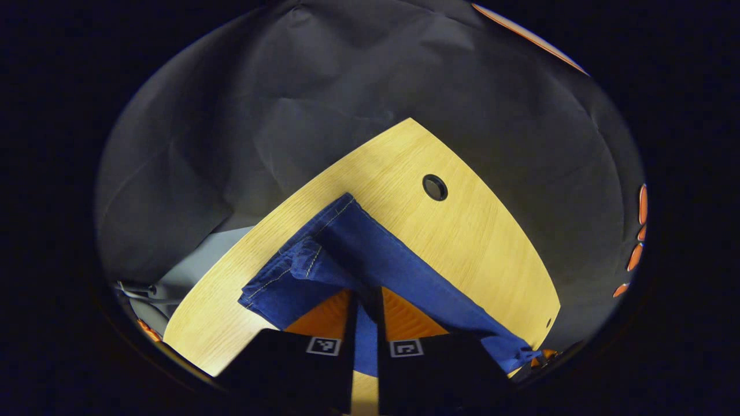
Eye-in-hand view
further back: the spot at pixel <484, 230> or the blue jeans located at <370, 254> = the spot at pixel <484, 230>
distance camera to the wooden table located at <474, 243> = 32.0cm
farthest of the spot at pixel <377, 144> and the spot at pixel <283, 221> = the spot at pixel <377, 144>
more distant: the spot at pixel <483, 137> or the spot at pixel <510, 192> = the spot at pixel <510, 192>
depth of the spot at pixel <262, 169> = 56.1cm
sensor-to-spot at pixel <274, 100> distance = 35.4cm
